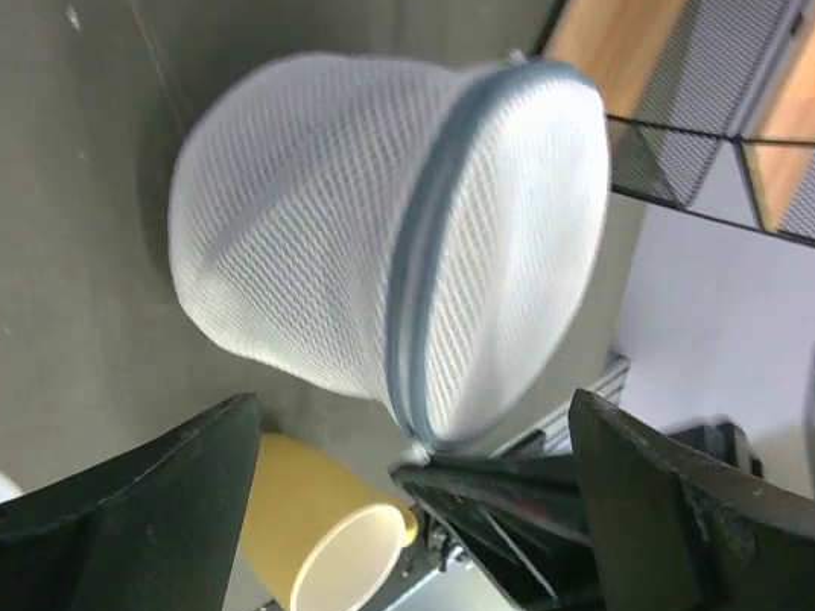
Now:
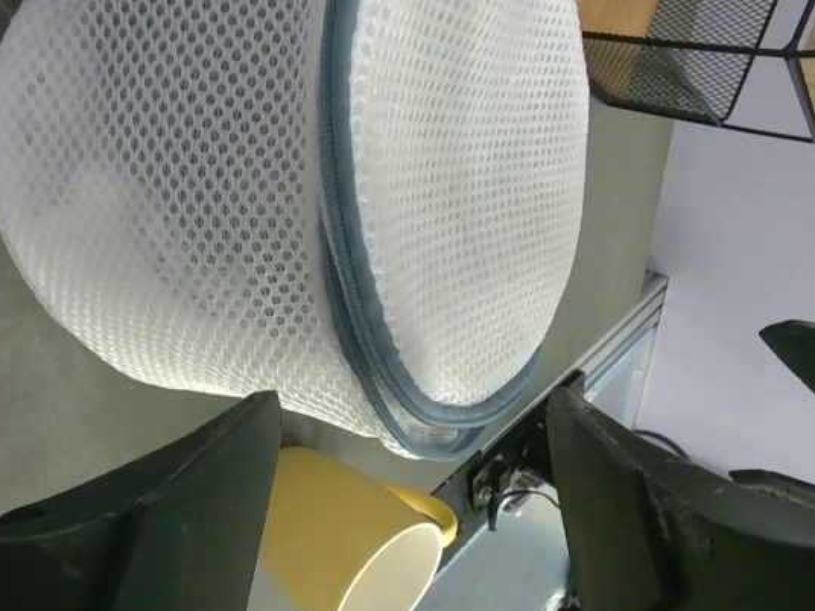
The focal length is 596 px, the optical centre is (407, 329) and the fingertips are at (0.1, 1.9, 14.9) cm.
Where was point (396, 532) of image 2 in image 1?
[361, 509]
